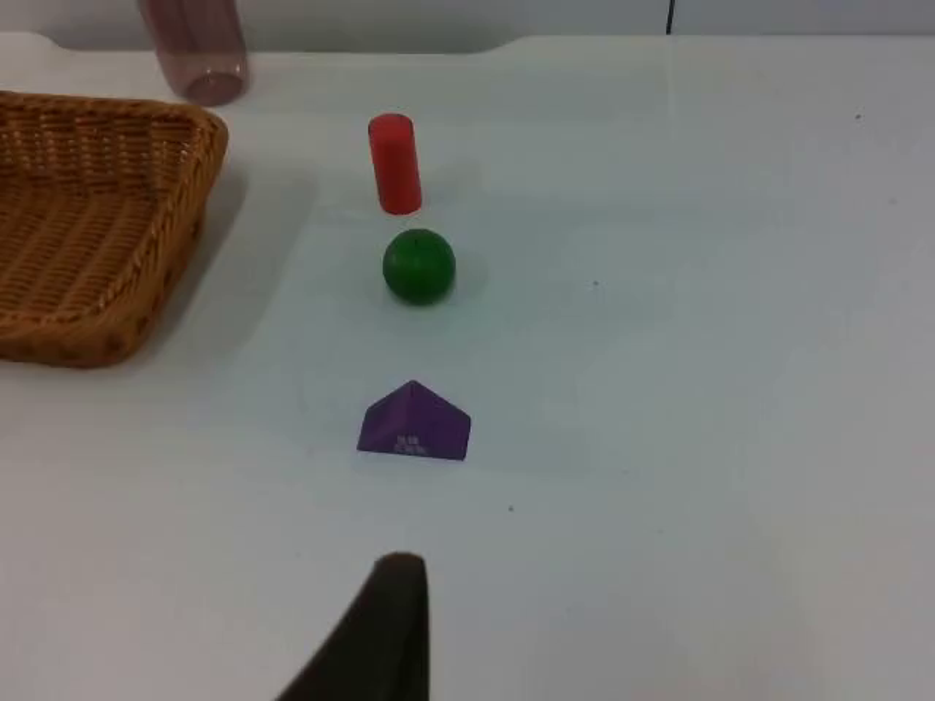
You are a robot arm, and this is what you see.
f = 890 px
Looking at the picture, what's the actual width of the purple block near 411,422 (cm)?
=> 3.7 cm
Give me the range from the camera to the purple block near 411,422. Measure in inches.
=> 17.6 in
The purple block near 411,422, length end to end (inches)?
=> 2.3 in
